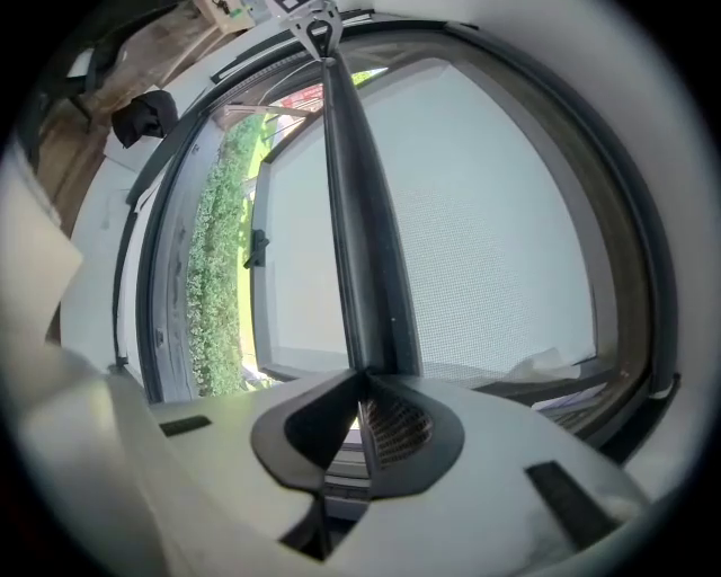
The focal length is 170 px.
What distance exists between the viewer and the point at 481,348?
0.216 metres

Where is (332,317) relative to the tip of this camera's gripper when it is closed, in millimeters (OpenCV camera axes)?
(-54, 17, 255)

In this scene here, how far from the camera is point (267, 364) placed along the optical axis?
0.450 m

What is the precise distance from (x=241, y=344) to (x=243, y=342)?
80 millimetres

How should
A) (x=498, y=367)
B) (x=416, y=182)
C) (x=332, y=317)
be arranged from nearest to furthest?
(x=498, y=367)
(x=416, y=182)
(x=332, y=317)

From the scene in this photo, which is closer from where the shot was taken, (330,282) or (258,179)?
(330,282)

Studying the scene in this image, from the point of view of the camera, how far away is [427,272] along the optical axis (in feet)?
0.879

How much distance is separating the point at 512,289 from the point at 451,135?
1.045 ft

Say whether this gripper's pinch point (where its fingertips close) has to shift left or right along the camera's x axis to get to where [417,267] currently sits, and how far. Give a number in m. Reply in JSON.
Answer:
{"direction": "right", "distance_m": 0.100}

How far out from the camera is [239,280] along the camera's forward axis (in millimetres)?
3324

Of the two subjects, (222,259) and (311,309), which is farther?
(222,259)

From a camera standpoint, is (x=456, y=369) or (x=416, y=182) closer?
(x=456, y=369)

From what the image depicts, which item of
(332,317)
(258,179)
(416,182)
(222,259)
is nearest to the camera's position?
(416,182)

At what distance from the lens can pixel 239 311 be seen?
3183 mm

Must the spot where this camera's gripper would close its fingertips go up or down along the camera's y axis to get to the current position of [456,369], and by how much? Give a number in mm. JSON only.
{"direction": "down", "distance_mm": 77}

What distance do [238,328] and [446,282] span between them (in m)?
4.108

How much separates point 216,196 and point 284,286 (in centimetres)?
453.4

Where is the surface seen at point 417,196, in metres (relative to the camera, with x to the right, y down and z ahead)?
(0.102, -0.161, 0.281)

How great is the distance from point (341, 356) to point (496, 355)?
0.279m

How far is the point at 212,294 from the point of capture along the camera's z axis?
2703 mm

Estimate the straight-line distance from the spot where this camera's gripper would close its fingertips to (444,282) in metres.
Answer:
0.213

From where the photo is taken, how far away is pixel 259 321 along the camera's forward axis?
0.473 meters

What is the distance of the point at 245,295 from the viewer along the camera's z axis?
10.689 ft

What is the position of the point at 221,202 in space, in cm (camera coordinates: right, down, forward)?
(-328.5, -194.5, 310.3)

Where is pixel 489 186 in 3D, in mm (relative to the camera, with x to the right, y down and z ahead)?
(219, -169, 226)

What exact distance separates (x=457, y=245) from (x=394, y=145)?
10.13 inches

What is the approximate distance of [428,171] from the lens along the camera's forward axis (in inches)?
10.89
